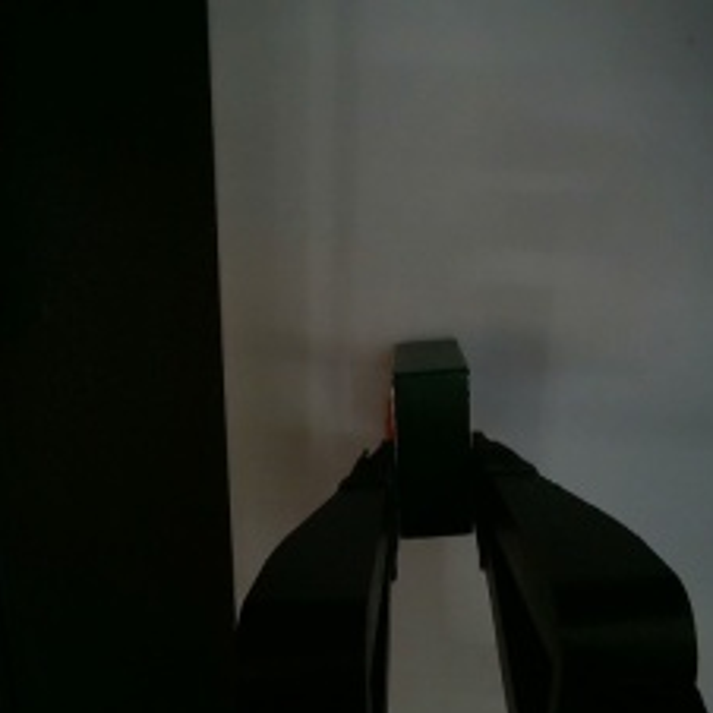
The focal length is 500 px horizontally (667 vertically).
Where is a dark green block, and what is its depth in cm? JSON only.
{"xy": [430, 383], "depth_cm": 12.2}
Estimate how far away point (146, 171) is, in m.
0.161
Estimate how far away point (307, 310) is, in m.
0.170
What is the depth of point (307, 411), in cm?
17.6
